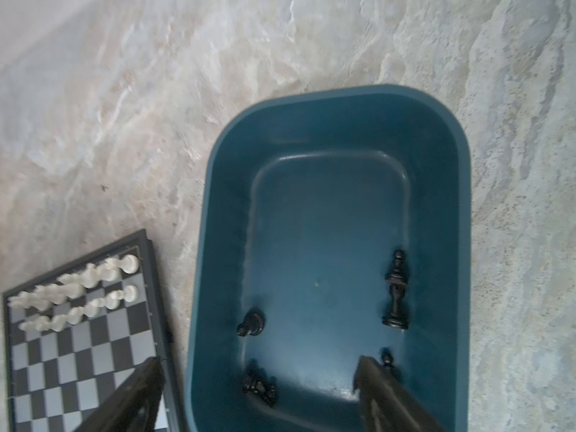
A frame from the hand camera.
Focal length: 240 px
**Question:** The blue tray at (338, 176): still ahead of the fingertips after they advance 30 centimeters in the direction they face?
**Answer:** No

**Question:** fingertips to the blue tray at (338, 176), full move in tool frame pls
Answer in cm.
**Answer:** right 7.4, up 3.3, forward 15.0

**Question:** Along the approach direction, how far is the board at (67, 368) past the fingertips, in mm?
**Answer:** 121

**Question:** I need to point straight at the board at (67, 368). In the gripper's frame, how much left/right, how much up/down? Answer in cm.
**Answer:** left 21.4, down 16.3

